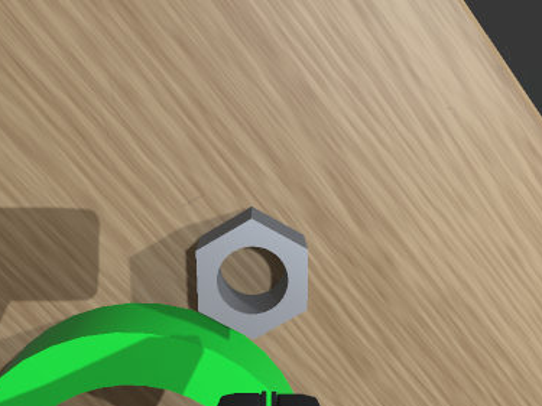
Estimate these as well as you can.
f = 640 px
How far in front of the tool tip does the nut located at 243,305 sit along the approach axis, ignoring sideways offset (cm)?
9.3 centimeters
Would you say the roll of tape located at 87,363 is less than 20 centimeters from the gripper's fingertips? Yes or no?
yes
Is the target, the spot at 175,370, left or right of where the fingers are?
left
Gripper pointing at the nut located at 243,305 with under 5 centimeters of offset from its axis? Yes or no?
yes
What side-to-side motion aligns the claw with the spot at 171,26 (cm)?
left: 2.8 centimeters
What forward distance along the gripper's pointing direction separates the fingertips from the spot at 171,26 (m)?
0.104 meters
